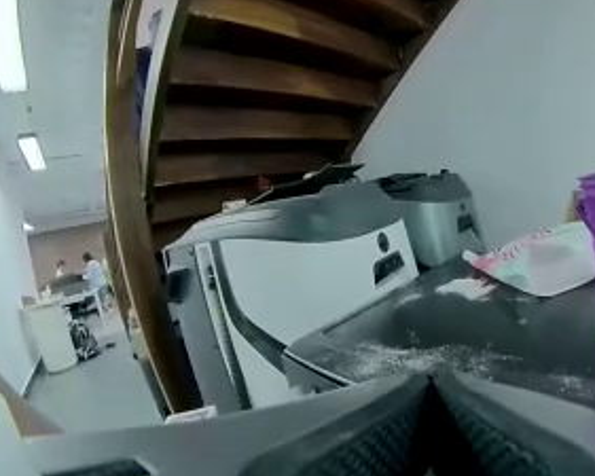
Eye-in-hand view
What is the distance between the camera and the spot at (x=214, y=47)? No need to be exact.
roughly 130 cm
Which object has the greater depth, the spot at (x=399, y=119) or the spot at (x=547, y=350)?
the spot at (x=399, y=119)
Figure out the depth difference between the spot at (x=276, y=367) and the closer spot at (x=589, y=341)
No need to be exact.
roughly 53 cm
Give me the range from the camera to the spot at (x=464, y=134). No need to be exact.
roughly 141 cm
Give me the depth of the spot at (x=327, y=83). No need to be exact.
roughly 162 cm
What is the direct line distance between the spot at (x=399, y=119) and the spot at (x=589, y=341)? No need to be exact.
roughly 174 cm
